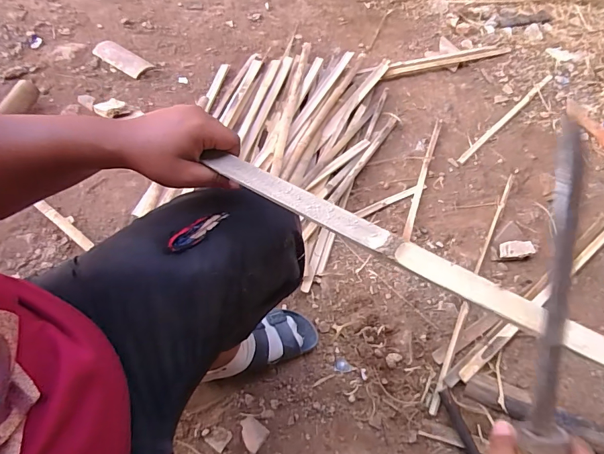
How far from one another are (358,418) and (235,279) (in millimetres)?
485

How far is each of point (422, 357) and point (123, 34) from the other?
4.520ft

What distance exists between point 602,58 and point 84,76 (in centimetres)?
180.2

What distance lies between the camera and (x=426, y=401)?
80.9cm

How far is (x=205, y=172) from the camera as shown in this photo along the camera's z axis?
0.422m

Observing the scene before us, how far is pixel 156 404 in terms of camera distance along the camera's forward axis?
0.428 meters

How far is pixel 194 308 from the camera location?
0.438 metres

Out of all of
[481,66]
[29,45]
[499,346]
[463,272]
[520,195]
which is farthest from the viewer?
[481,66]

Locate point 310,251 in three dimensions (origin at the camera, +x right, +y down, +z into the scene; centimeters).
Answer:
(2.0, 5.8, 95.3)

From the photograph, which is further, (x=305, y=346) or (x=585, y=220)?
(x=585, y=220)

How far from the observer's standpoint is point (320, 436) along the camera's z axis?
0.756 metres

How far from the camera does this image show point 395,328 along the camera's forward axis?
2.920 ft

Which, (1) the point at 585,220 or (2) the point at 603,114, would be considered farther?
(2) the point at 603,114

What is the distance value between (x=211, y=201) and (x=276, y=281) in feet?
0.403

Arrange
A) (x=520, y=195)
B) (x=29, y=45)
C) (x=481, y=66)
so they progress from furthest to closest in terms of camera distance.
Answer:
(x=481, y=66) → (x=29, y=45) → (x=520, y=195)

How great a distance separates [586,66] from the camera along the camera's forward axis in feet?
4.778

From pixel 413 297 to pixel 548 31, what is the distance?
1316 millimetres

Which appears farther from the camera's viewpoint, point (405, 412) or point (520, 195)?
point (520, 195)

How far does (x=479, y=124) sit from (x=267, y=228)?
109.5cm

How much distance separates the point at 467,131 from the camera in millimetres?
1282

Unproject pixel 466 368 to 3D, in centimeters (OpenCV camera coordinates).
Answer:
(34.4, 29.6, 83.7)

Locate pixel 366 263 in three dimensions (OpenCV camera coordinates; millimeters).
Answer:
(157, 89, 969)

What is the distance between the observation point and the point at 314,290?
35.75 inches
